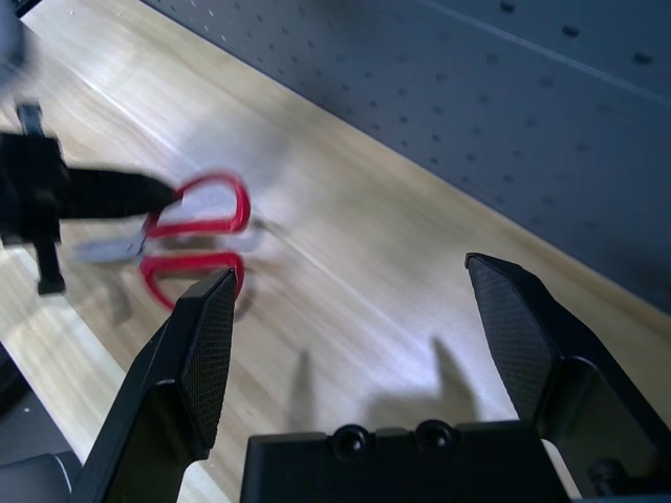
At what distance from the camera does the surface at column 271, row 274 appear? 28.0 centimetres
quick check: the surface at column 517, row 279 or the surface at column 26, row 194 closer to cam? The surface at column 517, row 279
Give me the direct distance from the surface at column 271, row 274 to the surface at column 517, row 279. 19.9 centimetres
